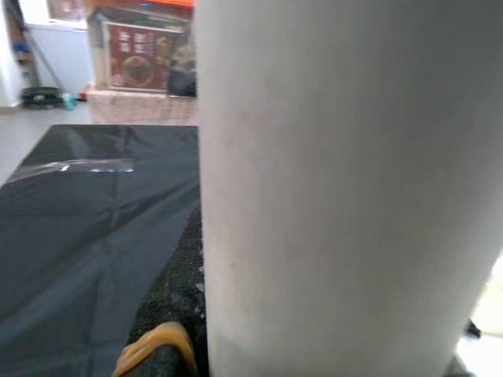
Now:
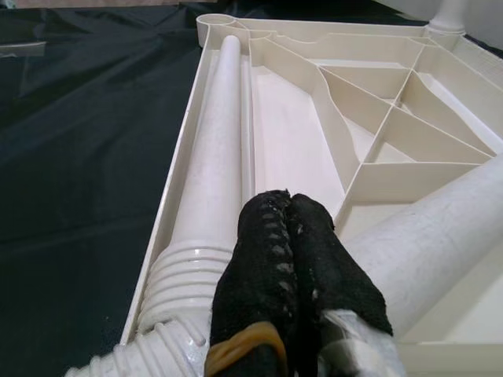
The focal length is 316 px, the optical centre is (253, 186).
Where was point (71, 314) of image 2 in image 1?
out of view
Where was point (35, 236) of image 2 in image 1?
hidden
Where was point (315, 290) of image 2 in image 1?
on the gripper
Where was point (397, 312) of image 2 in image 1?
out of view
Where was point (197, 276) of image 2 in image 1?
out of view
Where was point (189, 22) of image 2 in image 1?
hidden
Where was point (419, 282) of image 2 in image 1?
out of view
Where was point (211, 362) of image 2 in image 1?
on the gripper
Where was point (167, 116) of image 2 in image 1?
hidden
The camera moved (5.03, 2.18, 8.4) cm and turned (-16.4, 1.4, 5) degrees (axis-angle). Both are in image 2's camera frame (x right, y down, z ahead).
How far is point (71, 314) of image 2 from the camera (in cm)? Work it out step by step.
Same point in image 1: out of view, so can't triangulate
Depth by eye: about 15.4 cm
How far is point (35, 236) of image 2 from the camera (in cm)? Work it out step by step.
Same point in image 1: hidden, so can't triangulate
Depth by eye: about 18.6 cm
